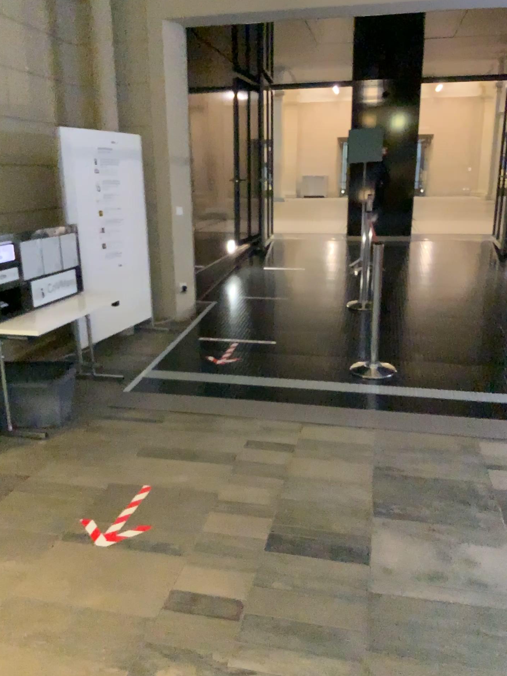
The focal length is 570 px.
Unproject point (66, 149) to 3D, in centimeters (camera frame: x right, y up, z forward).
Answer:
(-147, 148, 448)

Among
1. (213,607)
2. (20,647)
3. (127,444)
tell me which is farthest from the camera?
(127,444)

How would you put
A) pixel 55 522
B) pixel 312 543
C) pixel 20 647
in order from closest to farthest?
pixel 20 647 → pixel 312 543 → pixel 55 522

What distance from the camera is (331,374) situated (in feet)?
15.0

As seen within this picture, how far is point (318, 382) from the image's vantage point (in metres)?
4.31

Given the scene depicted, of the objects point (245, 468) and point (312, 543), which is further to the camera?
point (245, 468)

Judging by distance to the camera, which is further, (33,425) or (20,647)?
(33,425)

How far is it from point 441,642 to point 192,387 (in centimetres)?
264

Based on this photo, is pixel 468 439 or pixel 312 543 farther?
pixel 468 439

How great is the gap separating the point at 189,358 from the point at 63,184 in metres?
1.72

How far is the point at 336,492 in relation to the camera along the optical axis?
292cm

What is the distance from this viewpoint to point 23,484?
302 cm

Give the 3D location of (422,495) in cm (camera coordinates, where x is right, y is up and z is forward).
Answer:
(85, -79, 288)

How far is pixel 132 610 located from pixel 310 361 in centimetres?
301

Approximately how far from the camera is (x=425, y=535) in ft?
8.42

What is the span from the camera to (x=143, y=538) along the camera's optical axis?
256cm

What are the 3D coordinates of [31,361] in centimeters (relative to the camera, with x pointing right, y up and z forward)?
(-151, -16, 390)

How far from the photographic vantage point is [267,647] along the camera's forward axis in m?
1.98

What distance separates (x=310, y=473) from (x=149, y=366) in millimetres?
2024

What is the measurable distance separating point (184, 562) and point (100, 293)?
262cm

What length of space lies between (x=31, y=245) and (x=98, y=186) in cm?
117

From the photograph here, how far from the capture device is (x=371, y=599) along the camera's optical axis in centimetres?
219

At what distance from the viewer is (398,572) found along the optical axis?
233 centimetres
